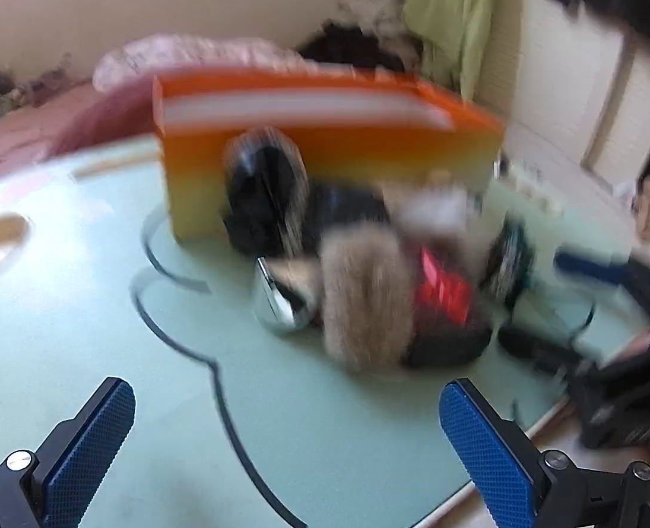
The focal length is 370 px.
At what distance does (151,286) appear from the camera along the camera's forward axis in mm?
167

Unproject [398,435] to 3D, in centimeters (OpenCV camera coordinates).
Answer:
(2.9, 6.4, 12.6)

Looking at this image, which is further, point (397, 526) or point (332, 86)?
point (332, 86)

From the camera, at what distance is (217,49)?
0.679 meters

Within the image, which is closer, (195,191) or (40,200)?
(195,191)

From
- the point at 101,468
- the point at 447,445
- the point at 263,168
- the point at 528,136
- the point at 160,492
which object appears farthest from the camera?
the point at 528,136

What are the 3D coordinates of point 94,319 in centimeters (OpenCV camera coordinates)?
(-10.7, 2.5, 14.5)

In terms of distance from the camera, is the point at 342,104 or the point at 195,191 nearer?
the point at 195,191

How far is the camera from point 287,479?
0.108 meters

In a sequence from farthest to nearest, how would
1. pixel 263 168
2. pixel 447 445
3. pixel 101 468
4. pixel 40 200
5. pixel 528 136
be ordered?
pixel 528 136 > pixel 40 200 > pixel 263 168 > pixel 447 445 > pixel 101 468

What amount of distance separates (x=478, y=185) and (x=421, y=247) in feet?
0.419

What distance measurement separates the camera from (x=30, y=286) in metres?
0.151

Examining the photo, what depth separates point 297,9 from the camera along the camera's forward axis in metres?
1.179

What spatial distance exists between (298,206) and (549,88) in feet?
3.644

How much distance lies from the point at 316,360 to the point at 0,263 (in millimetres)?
200

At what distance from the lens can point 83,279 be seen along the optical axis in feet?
0.534

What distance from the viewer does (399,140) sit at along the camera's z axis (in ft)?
0.670

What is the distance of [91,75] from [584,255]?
1.498 m

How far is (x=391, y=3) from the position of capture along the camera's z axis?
1163 mm

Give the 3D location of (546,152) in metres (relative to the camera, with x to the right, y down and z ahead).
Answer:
(0.692, -0.345, 0.945)

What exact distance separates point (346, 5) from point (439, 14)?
0.415 m

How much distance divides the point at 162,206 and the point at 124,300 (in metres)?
0.086

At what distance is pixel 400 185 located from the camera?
21.6 cm
